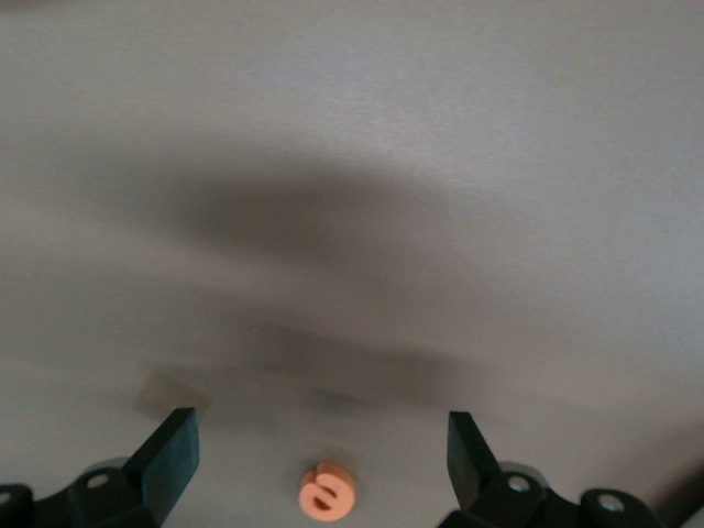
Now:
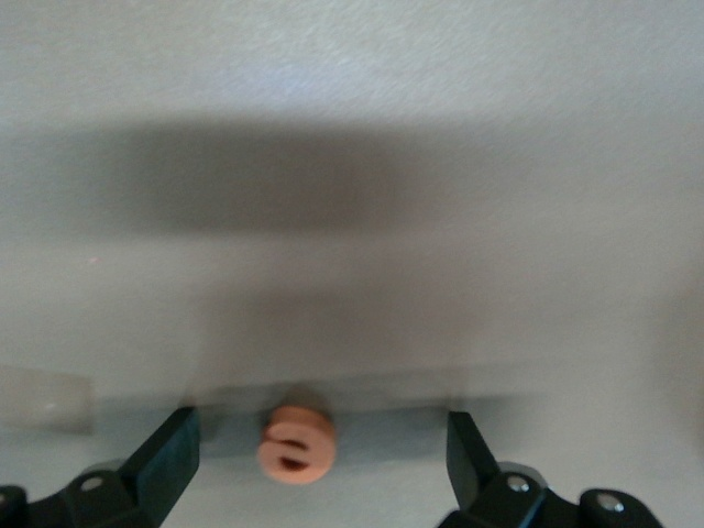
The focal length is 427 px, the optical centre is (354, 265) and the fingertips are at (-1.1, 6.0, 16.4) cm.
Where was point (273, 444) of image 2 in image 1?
[314, 486]
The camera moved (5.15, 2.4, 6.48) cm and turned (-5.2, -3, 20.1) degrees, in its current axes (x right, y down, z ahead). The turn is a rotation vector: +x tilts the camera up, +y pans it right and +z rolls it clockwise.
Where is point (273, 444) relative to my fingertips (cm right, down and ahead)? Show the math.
Match in image 1: (314, 486)
Lens distortion: small
With the camera's turn undone = (314, 486) rotated by (5.2, 3, -20.1) degrees = (406, 436)
Shift in x = 406 - 273 = 133 px
Pixels from centre = 406 - 354 = 52 px
Depth = (focal length * move right - pixels from centre * move ahead) / shift = (427 * 5.15 - 52 * 6.48) / 133 = (2199.05 - 336.96) / 133 = 1862.09 / 133 = 14.0 cm
Right of the camera = (x - centre x) * depth / focal length = (273 - 354) * 14.0 / 427 = -2.7 cm
Down from the camera = (y - centre y) * depth / focal length = (444 - 265) * 14.0 / 427 = 5.9 cm
Offset = (right, down, depth) - fingertips = (-2.7, 5.9, 14.0) - (-1.1, 6.0, 16.4) = (-1.6, -0.1, -2.4) cm
Between the fingers? yes
